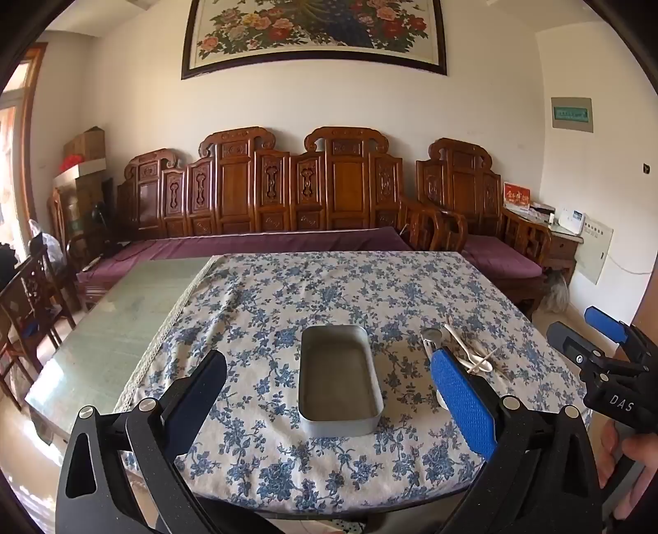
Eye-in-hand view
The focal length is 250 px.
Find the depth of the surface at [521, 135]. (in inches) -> 52.4 inches
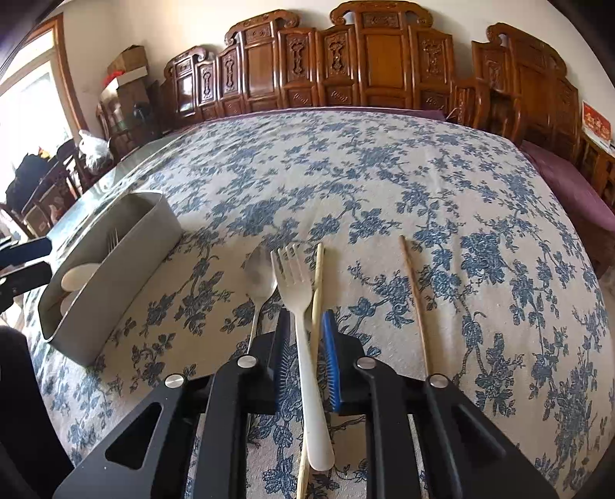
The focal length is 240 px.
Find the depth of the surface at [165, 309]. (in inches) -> 7.1 inches
